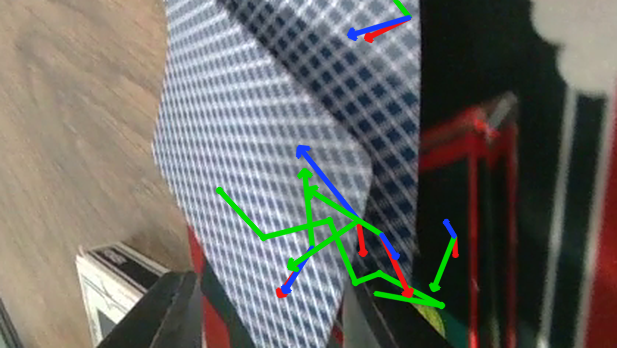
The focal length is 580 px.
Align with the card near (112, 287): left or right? left
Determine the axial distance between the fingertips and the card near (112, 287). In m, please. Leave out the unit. 0.076
